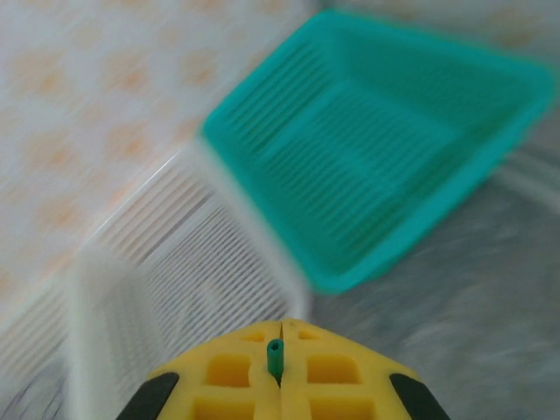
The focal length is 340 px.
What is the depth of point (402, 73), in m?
0.412
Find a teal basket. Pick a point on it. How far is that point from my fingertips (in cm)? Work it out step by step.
Where the fingertips would meet: pixel (284, 335), depth ~ 9.3 cm
Teal basket: pixel (370, 122), depth ~ 47.6 cm
Forward = object depth - fingertip depth = 47.6 - 9.3 = 38.3 cm
Right of the fingertips ~ 12.1 cm
Down from the fingertips ~ -15.3 cm
Total distance = sqrt(forward**2 + right**2 + down**2) = sqrt(38.3**2 + 12.1**2 + (-15.3)**2) = 43.0 cm
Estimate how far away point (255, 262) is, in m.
0.452
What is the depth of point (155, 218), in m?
0.535
